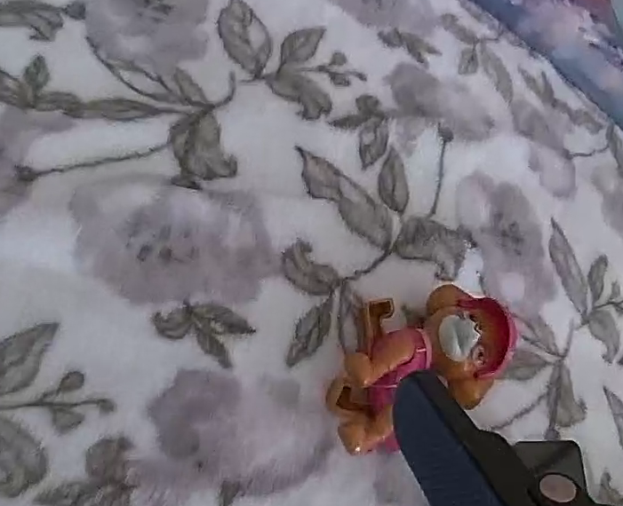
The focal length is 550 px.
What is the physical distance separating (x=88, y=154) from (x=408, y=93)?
165mm

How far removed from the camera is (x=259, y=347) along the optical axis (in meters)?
0.200

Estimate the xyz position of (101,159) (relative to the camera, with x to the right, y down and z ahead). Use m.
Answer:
(-0.081, -0.037, 0.199)

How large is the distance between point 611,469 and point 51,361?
28.7cm

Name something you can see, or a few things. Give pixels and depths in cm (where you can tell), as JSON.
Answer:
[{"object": "toy pup", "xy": [419, 358]}, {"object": "bedspread", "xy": [27, 113], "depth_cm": 19.2}]

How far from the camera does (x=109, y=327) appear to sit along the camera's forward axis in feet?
0.591

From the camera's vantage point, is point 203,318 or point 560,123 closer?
point 203,318

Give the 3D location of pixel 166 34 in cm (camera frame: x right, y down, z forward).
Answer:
(-6.4, -10.1, 23.1)

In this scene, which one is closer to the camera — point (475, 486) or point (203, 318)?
point (475, 486)

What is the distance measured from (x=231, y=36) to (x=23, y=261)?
0.472 feet

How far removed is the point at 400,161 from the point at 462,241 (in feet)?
0.157

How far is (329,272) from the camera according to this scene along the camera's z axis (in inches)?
8.72

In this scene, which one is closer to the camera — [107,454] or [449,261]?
[107,454]

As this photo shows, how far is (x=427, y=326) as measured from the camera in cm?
21.4

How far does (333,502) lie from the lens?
19.3 centimetres

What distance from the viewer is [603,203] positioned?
0.317 metres

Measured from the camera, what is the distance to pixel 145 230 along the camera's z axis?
0.196 metres

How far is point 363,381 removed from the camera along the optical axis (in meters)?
0.188
